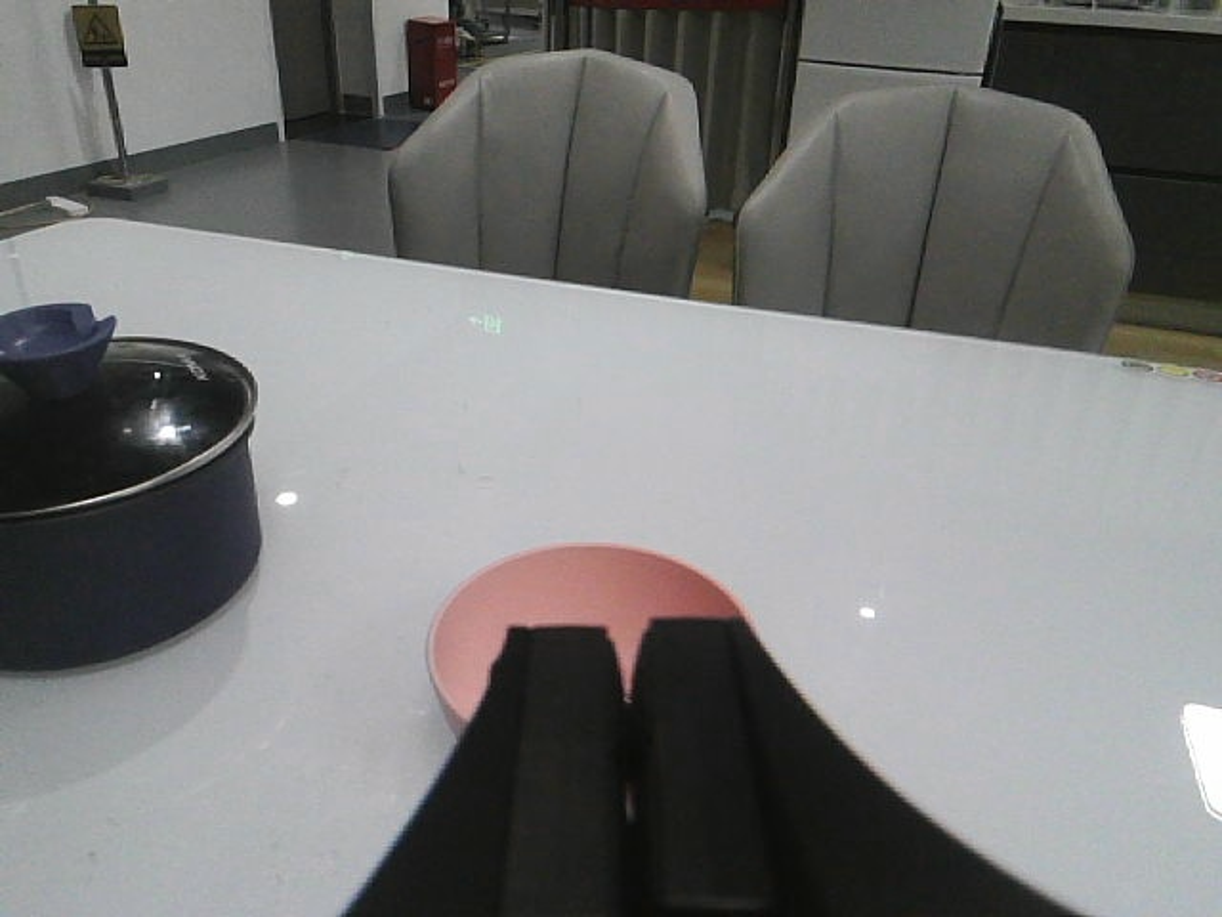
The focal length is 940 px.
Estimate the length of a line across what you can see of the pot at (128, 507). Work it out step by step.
Actual size ≈ 16.6 cm
Edges: (130, 339), (130, 652)
Size in pixels = 652 − 339 = 313 px
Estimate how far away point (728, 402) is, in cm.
72.2
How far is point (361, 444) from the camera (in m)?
0.638
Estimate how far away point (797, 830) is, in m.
0.075
